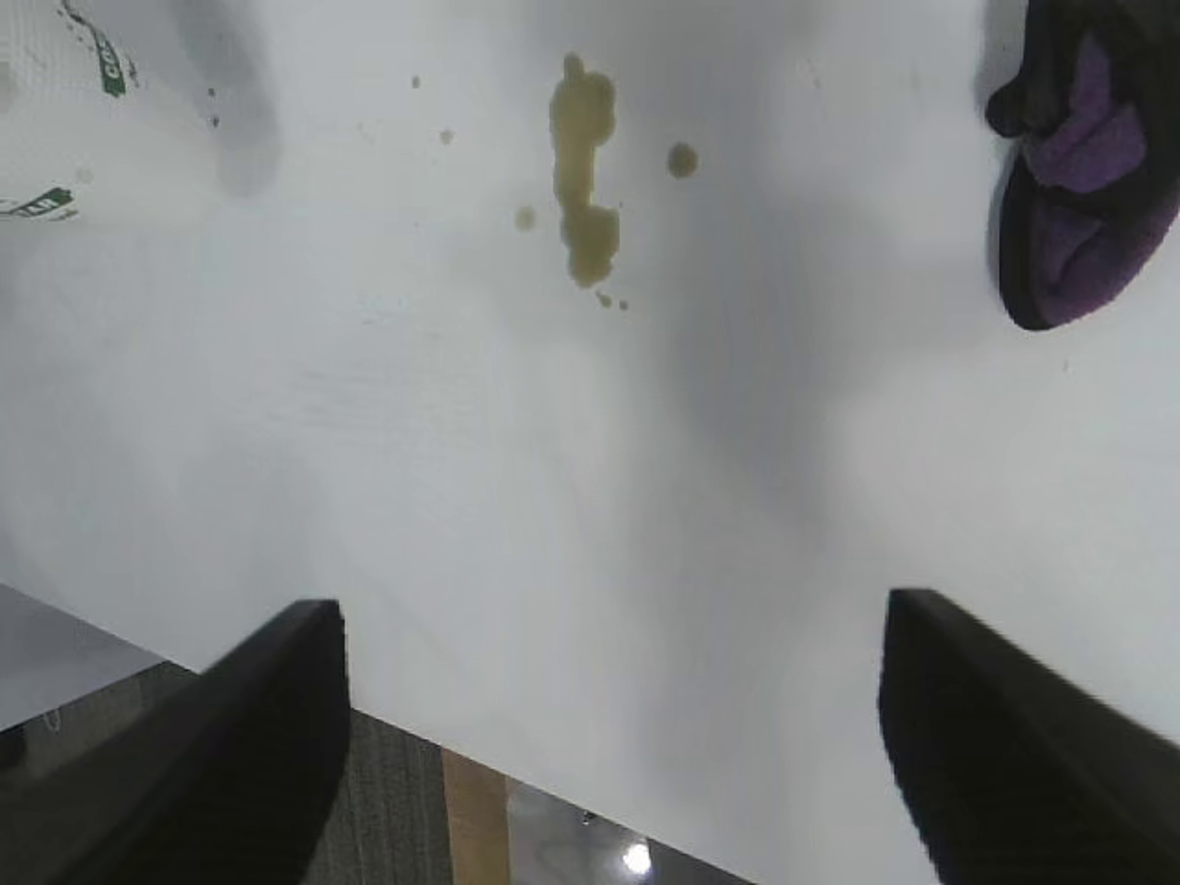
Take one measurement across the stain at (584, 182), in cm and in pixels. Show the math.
Actual size ≈ 8.3 cm
Opposite edges: (581, 61), (587, 286)
Size in the image = √((587 − 581)² + (286 − 61)²) = 225 px
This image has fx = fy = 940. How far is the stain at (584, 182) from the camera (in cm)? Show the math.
Distance from the camera = focal length × actual size / size in the image = 940 × 8.3 / 225 = 34.7 cm
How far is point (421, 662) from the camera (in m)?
0.46
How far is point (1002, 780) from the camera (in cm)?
9.0
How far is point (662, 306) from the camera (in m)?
0.35
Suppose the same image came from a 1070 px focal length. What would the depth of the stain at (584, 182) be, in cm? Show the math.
Distance from the camera = focal length × actual size / size in the image = 1070 × 8.3 / 225 = 39.5 cm
